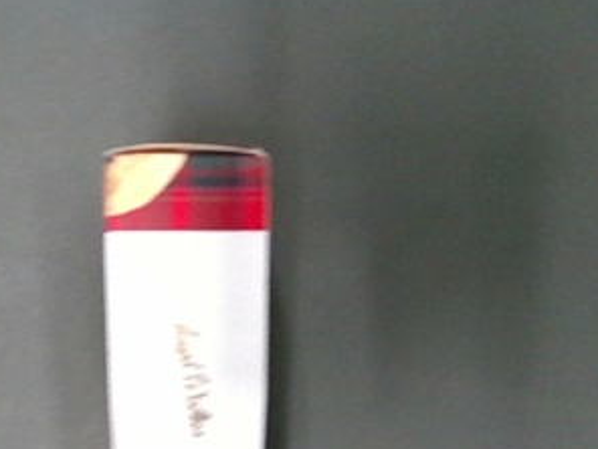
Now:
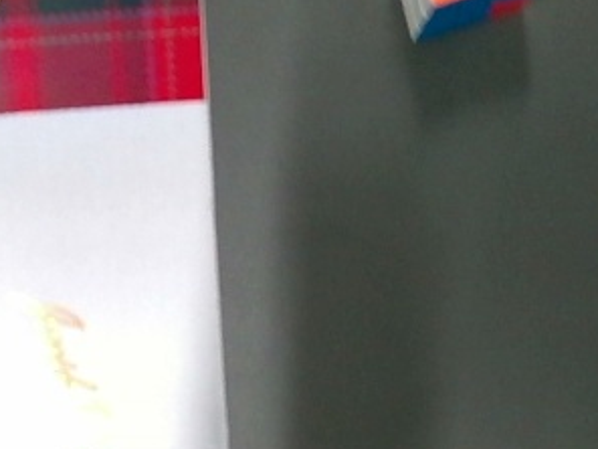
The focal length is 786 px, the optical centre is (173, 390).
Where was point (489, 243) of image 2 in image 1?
[317, 105]
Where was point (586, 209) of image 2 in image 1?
[448, 28]
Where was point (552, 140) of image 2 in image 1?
out of view
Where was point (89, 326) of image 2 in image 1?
moved
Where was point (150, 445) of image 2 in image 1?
moved
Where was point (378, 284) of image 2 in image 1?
hidden
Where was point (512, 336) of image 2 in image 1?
[374, 239]
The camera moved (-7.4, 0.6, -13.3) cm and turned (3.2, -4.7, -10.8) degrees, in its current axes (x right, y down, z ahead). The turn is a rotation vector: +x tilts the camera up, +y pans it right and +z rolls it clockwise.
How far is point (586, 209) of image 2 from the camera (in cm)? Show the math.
Same point in image 1: (448, 28)
Lens distortion: small
Without the rotation = (448, 28) rotated by (-3.2, 4.7, 10.8) degrees = (576, 132)
Shift in y = 132 - 209 = -77 px
Pixels from centre = 132 - 390 = -258 px
Depth = (focal length * move down - pixels from centre * move ahead) / shift = (786 * 0.6 - (-258) * (-13.3)) / (-77) = (471.6 - 3431.4) / (-77) = -2959.8 / (-77) = 38.4 cm
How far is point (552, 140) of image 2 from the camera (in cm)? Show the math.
Same point in image 1: out of view, so can't triangulate
Depth by eye: about 38.1 cm
